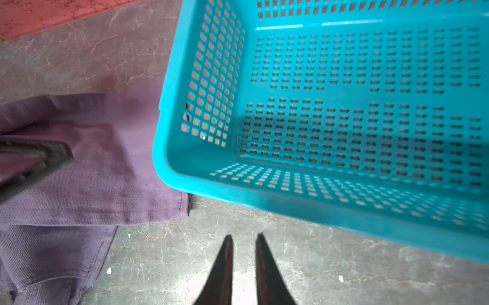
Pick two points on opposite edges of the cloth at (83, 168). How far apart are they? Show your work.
Real size ~ 28.5 cm
Edge pixels: (72, 95), (100, 270)
Size in pixels = sqrt((100 - 72)**2 + (270 - 95)**2) = 177 px
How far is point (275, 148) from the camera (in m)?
0.23
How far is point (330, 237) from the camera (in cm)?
20.0
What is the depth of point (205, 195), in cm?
13.1
